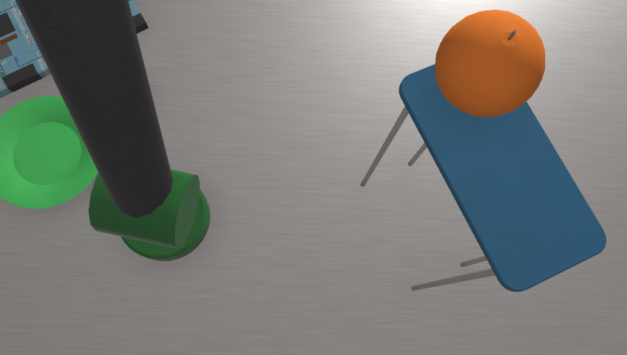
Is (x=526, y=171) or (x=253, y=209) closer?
(x=526, y=171)

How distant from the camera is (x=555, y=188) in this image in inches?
16.32

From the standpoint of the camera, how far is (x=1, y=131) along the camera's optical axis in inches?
27.85

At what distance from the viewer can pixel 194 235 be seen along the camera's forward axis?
0.660 meters

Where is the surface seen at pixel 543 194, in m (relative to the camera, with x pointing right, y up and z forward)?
(0.191, -0.014, 0.412)

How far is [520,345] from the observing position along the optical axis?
0.679 meters

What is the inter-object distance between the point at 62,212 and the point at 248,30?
38.5 centimetres

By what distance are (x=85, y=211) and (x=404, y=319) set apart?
467 millimetres

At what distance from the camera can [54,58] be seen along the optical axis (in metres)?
0.353

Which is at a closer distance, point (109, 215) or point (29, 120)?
point (109, 215)

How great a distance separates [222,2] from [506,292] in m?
0.614

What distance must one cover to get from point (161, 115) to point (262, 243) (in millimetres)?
246

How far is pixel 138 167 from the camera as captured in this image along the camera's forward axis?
1.570 ft

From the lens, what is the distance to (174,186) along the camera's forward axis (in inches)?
22.22

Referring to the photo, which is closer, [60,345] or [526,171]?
[526,171]

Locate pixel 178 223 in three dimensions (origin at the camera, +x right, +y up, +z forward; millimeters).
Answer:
(-154, -53, 568)

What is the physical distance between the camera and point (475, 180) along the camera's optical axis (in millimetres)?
413
